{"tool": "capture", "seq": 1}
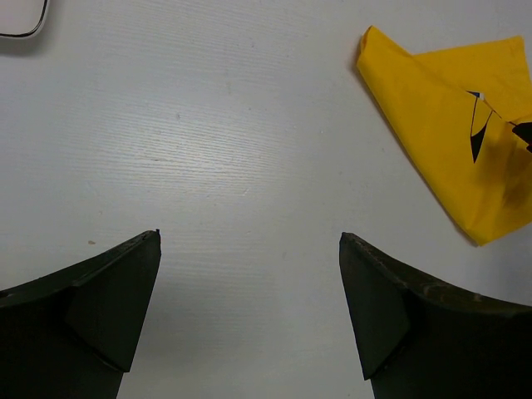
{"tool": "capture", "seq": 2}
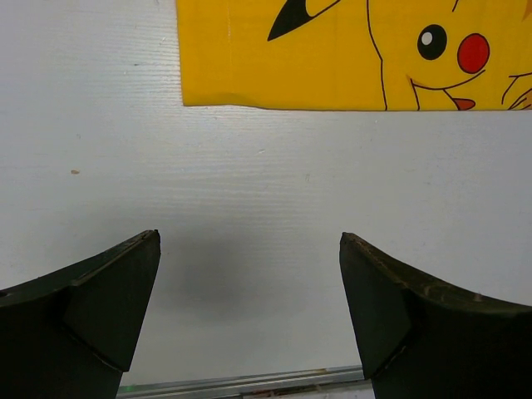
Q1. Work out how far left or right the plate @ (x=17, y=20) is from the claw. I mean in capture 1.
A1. 22.1 cm to the left

